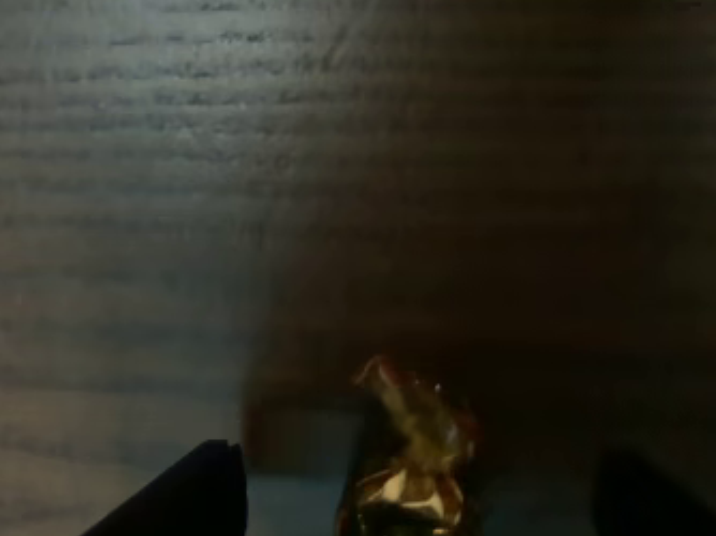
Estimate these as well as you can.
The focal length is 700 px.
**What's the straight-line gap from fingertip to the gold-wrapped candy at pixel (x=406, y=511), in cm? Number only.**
1.0

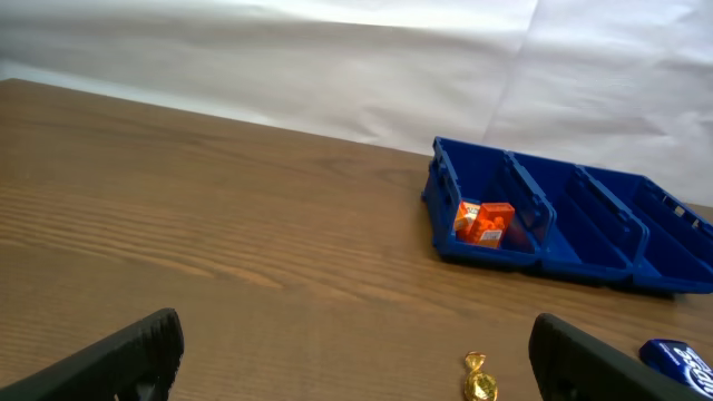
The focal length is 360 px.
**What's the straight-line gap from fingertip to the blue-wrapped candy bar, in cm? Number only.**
34.7

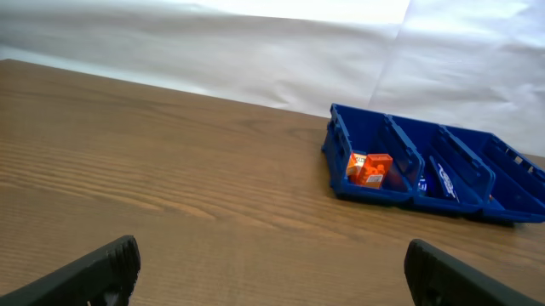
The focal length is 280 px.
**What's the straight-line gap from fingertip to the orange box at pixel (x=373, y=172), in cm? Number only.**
32.0

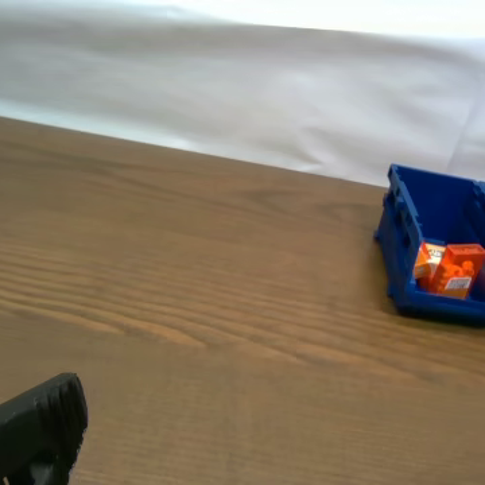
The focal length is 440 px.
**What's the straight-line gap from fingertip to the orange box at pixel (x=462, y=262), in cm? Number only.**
32.2

